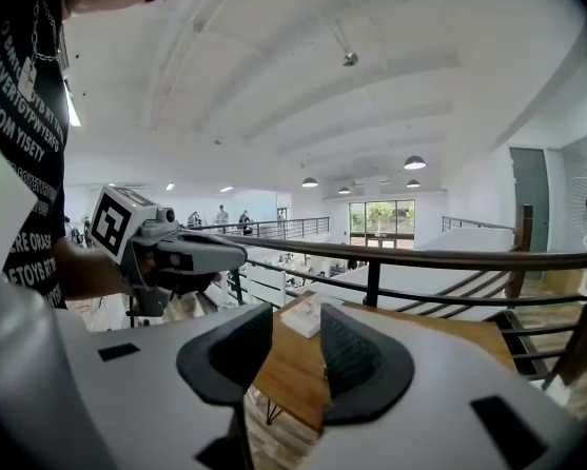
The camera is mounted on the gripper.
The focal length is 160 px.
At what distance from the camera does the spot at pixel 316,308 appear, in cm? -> 72.3 centimetres or so.
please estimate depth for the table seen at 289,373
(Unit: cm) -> About 41.5 centimetres from the camera.
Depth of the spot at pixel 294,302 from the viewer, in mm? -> About 842 millimetres.
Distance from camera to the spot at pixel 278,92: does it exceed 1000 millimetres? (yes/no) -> yes
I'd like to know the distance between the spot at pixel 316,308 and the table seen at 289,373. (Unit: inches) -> The distance is about 13.5 inches.
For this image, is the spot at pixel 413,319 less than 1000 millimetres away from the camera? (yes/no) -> yes
